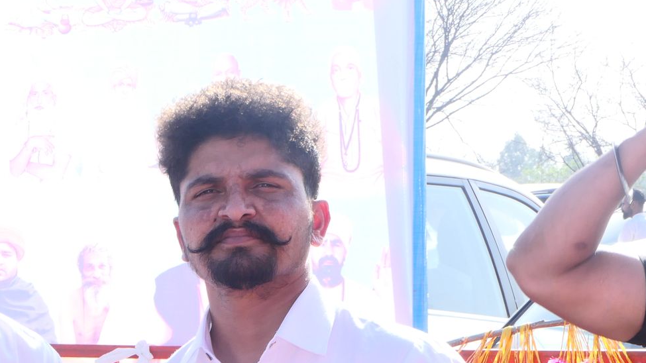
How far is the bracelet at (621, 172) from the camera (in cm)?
312.0
